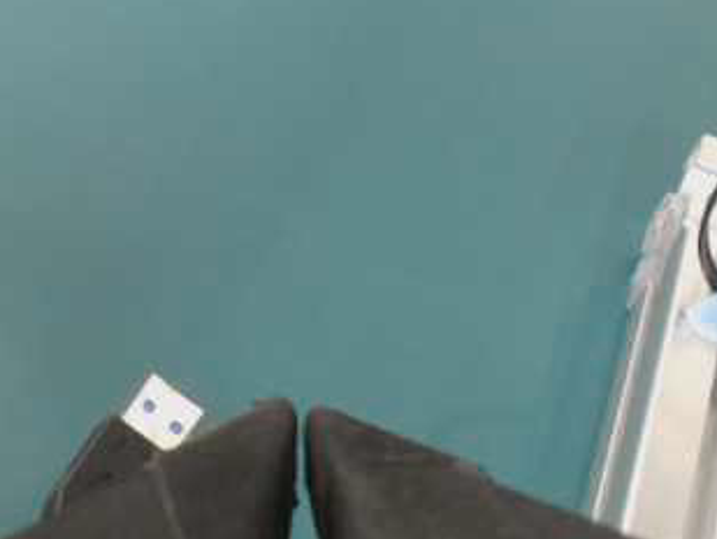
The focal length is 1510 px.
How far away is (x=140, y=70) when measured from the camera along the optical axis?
332 millimetres

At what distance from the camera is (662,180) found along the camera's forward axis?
1.158 feet

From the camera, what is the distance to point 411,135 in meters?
0.341

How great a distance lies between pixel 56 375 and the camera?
0.890 ft

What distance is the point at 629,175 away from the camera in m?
0.351

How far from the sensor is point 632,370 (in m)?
0.294

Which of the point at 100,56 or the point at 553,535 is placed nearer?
the point at 553,535

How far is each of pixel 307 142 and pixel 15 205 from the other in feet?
0.222

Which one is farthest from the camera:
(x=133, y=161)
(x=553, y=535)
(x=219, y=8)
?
(x=219, y=8)

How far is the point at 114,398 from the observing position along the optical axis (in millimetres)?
271

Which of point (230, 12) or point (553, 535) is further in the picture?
point (230, 12)

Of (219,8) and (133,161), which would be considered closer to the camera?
(133,161)

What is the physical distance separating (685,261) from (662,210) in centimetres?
3.7

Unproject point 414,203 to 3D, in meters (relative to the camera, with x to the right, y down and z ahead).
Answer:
(0.012, -0.014, 0.327)

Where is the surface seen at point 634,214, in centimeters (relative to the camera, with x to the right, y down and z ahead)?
(6.2, -1.2, 34.2)

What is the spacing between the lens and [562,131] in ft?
1.167

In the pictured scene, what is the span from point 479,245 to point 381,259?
0.92 inches

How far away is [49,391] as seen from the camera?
269 millimetres

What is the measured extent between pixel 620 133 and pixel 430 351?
0.091 metres

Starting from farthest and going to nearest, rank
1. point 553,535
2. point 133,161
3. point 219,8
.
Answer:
point 219,8, point 133,161, point 553,535

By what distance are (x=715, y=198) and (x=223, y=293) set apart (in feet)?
0.308

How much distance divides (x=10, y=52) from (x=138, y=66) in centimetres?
2.8

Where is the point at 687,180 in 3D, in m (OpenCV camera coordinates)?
(0.069, -0.018, 0.321)
